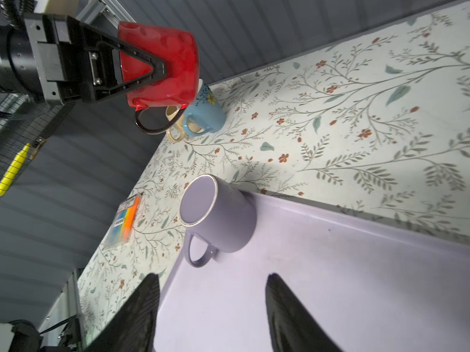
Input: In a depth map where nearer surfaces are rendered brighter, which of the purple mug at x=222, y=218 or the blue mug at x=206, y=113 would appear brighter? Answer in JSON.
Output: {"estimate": "the purple mug"}
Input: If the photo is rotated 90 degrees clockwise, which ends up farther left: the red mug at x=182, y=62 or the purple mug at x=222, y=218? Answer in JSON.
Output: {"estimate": "the purple mug"}
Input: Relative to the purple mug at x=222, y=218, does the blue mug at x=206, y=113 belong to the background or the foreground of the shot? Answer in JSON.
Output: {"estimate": "the background"}
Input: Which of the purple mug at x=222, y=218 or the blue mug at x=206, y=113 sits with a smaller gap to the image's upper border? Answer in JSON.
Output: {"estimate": "the blue mug"}
